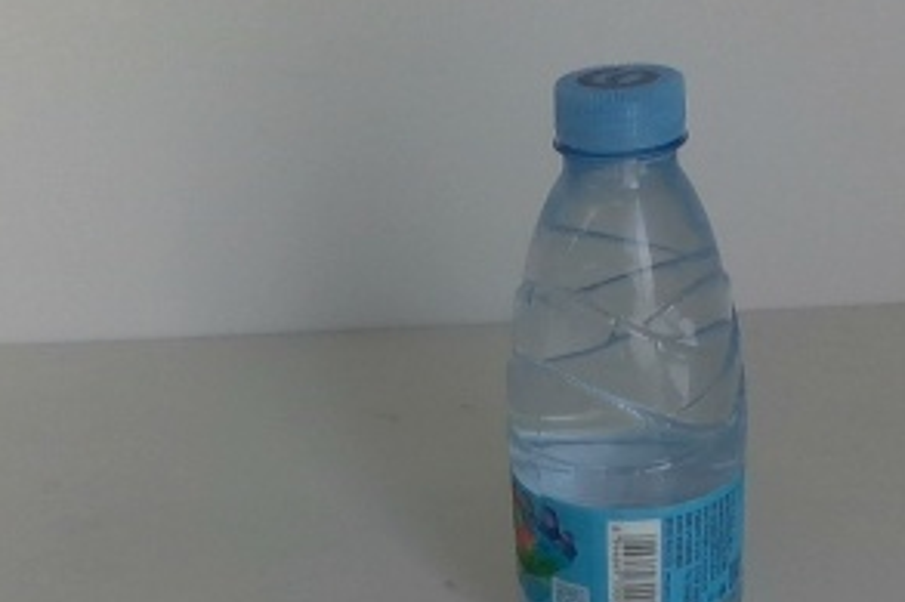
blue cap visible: Yes
